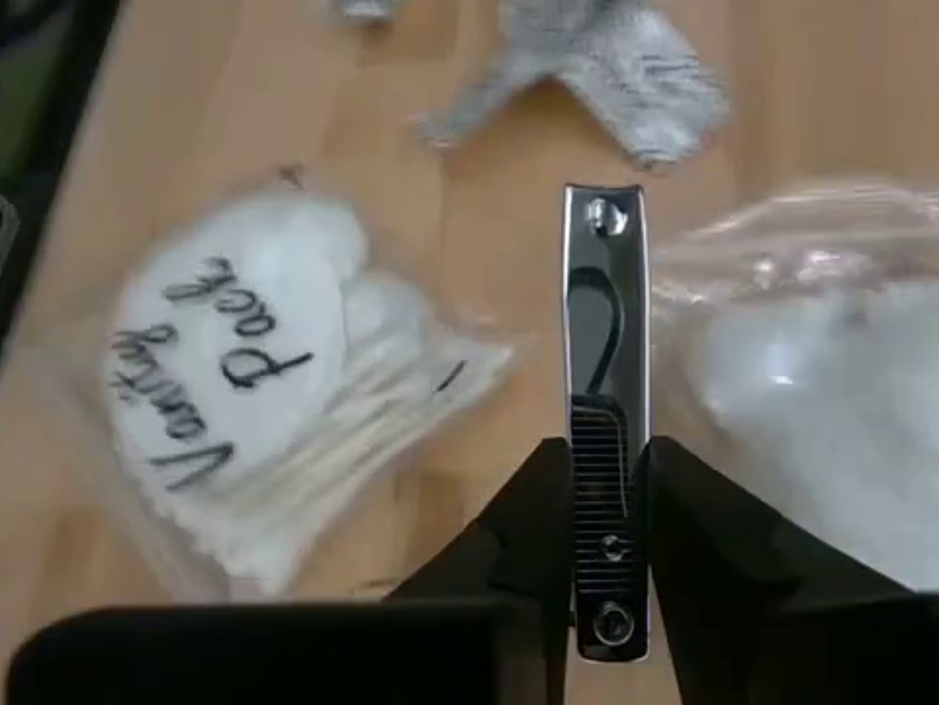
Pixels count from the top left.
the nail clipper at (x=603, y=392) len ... 75 mm.
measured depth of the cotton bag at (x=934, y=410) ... 115 mm.
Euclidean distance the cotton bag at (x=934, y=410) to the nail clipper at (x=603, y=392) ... 62 mm.
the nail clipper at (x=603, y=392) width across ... 13 mm.
